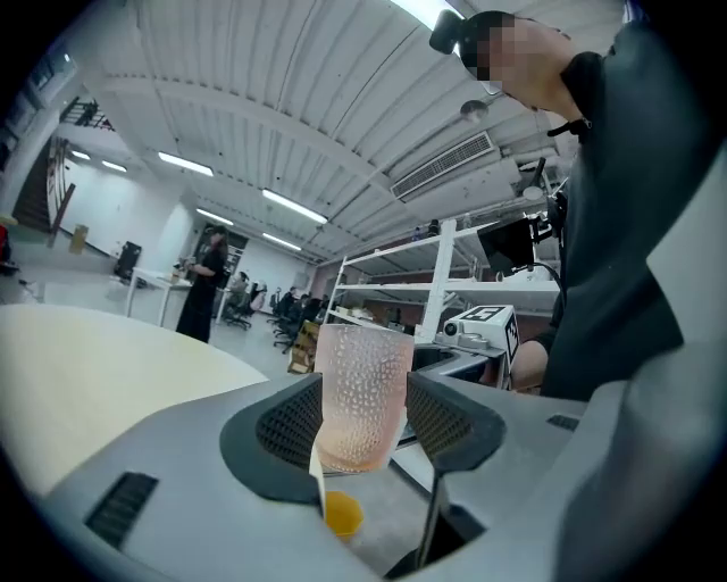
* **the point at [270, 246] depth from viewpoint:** 529.2 centimeters
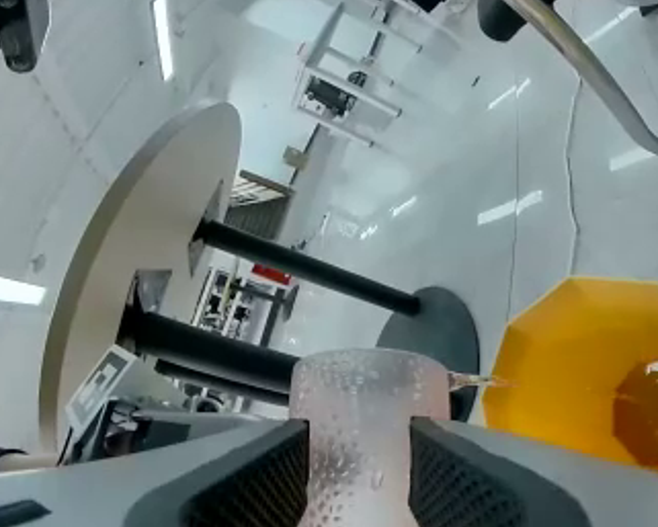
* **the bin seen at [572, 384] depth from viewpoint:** 32.8 centimeters
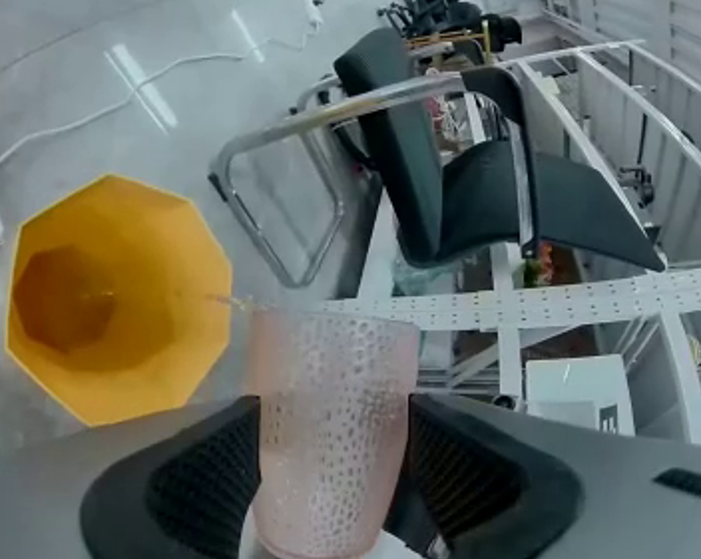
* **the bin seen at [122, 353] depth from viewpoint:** 35.9 centimeters
